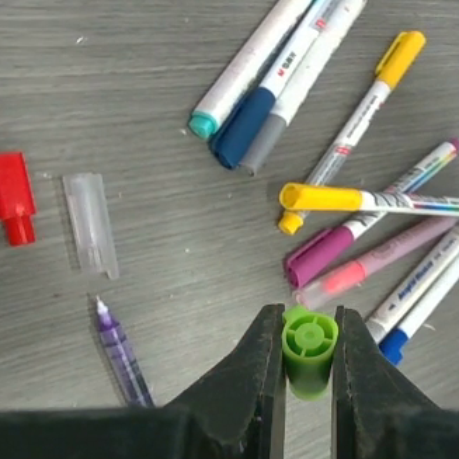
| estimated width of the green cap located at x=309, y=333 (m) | 0.010 |
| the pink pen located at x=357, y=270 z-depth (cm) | 28.7 |
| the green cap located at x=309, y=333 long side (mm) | 19 |
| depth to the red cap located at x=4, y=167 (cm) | 19.6 |
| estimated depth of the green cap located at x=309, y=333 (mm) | 120 |
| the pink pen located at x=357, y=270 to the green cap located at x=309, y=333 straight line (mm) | 169 |
